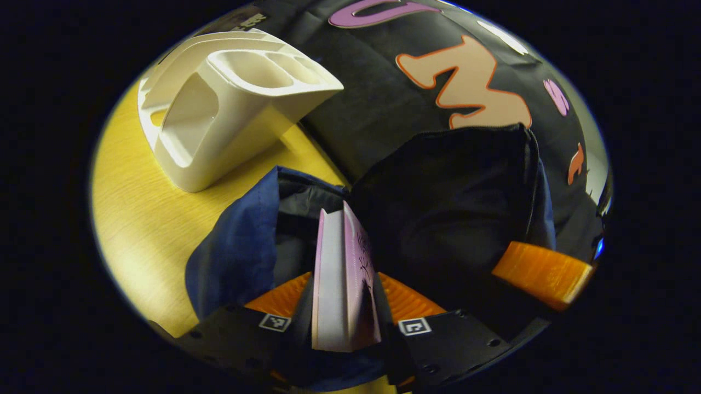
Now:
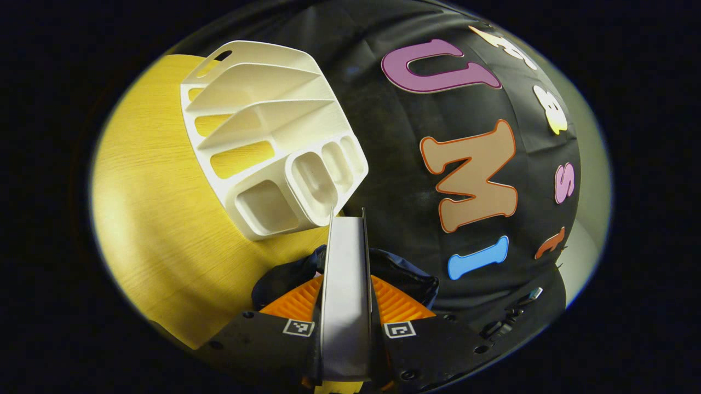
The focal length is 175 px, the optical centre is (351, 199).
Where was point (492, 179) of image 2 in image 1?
[491, 86]
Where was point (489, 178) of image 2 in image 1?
[488, 85]
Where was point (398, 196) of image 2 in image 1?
[399, 126]
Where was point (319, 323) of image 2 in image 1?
on the gripper
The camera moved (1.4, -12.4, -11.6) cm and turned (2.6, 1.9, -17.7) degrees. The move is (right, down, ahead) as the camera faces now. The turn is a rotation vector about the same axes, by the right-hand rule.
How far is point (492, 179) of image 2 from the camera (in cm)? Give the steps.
Same point in image 1: (491, 86)
Lens distortion: too large to triangulate
Depth: about 36.7 cm
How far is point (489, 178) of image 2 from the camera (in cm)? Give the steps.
Same point in image 1: (488, 85)
Lens distortion: too large to triangulate
Depth: about 36.9 cm
